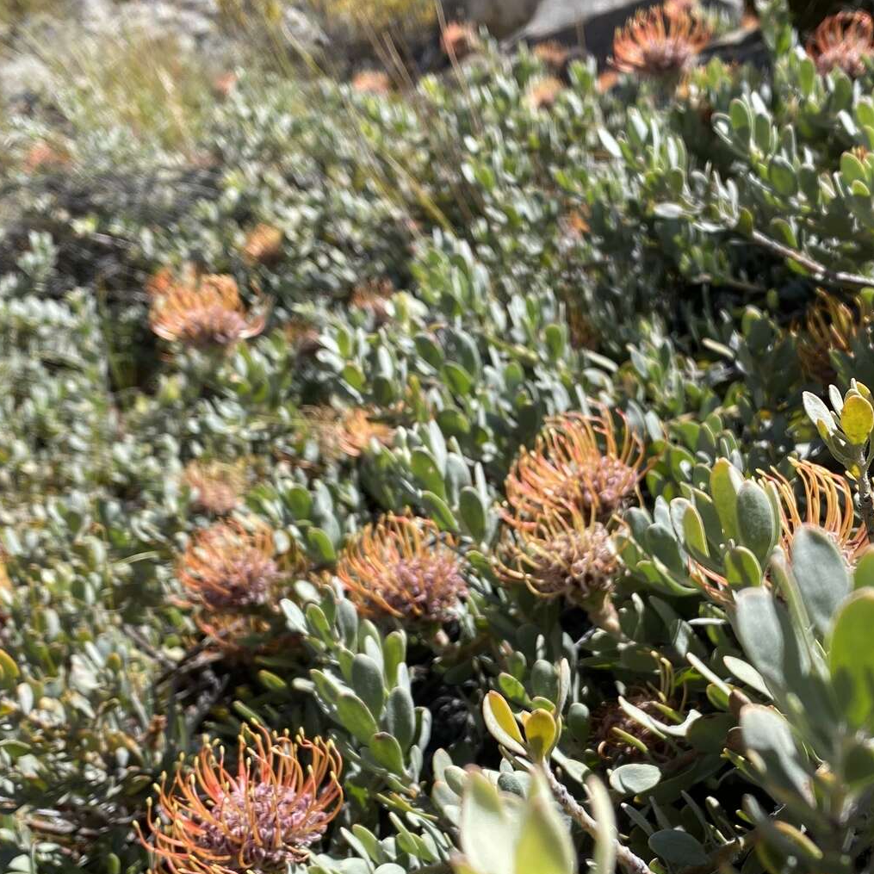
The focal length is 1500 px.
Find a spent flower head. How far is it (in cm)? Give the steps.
Position in the image: (403, 569)
Endpoints: (344, 550), (465, 592)
Span in the image = √((465 - 344)² + (592 - 550)²) = 128 px
Actual span ≈ 8.3 cm
Depth = focal length × actual span / span in the image = 1500 × 8.3 / 128 = 97.3 cm
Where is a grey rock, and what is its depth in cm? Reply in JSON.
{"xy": [613, 9], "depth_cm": 354.9}
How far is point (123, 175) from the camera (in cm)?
264.7
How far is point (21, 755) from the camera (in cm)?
105.4
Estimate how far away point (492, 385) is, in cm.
117.7
